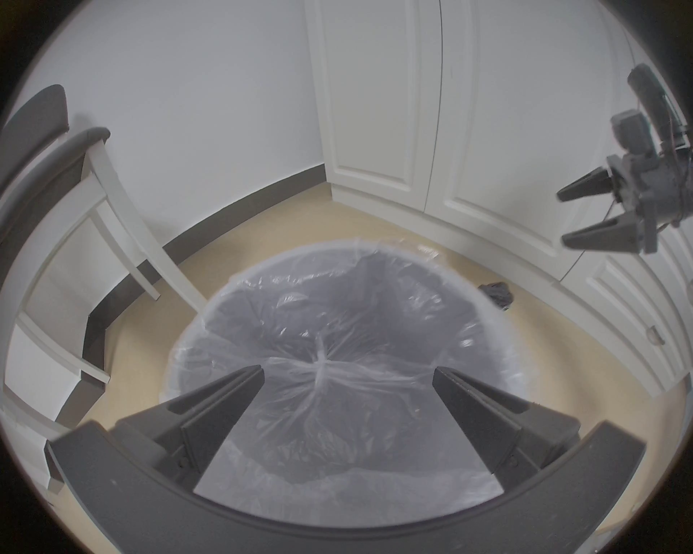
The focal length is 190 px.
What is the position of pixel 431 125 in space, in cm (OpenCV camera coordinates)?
(18.9, -33.7, 32.0)

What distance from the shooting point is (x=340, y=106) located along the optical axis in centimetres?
42.2

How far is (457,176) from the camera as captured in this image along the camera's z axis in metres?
0.35

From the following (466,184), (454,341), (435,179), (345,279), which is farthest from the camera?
(435,179)

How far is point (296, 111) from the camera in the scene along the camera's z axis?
0.59 metres

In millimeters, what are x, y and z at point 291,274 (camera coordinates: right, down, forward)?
(-48, -3, 162)

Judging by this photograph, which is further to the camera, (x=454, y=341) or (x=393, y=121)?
(x=393, y=121)

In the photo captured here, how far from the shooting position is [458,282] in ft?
0.42

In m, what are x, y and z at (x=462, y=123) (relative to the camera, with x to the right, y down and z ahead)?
(0.238, -0.314, 0.272)

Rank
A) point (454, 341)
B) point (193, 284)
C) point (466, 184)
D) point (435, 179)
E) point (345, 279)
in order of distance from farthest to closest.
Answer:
point (193, 284) > point (435, 179) > point (466, 184) > point (345, 279) > point (454, 341)

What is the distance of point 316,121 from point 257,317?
90.6 cm

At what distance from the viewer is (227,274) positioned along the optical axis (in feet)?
1.64

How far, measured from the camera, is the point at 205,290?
0.46 m

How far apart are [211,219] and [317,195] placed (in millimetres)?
453

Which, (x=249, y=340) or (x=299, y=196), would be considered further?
(x=299, y=196)

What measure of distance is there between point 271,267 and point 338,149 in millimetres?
562

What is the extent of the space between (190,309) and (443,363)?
58.3 centimetres

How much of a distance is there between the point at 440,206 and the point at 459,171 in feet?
0.34

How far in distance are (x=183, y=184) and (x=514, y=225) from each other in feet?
3.11

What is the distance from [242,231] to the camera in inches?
25.65

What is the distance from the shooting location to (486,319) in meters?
0.11

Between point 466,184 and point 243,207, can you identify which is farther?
point 243,207

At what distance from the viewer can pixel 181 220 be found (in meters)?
0.51
